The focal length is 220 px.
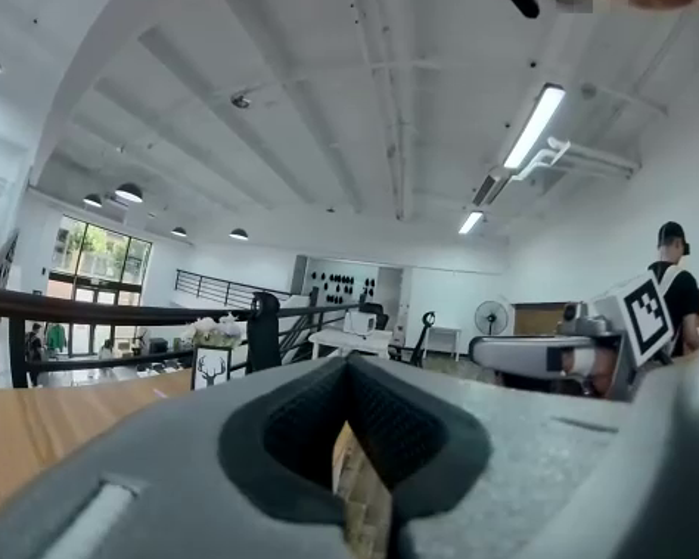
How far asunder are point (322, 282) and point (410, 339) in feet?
9.539

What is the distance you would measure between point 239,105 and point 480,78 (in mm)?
2536

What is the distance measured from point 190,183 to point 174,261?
3.067 m

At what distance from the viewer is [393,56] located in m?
1.540

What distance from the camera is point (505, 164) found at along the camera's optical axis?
7.000 feet

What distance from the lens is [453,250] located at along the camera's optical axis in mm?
5603

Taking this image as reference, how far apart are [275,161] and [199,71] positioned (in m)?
2.362

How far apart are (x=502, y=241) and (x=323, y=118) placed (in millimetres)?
5390

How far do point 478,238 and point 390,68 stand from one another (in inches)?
197.07

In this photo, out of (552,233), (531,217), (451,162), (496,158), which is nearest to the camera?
(496,158)

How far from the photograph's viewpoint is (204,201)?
5.728 m

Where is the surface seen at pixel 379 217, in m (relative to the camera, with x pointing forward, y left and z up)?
(5.955, -0.843, 1.705)

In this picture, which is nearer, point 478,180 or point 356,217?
point 478,180

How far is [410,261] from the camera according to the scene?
18.969 feet

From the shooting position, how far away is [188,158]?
378.5 cm

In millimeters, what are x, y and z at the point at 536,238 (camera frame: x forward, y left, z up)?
(4163, -4244, 821)

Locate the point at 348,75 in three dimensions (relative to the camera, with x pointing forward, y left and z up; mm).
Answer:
(1977, -4, 2366)

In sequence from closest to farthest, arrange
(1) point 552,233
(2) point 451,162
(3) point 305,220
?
(2) point 451,162, (1) point 552,233, (3) point 305,220

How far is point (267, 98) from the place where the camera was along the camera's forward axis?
234.8 centimetres

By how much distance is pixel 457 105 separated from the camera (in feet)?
6.700

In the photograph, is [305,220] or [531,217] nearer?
[531,217]

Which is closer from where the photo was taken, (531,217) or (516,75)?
(516,75)

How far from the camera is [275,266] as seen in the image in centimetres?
618.9
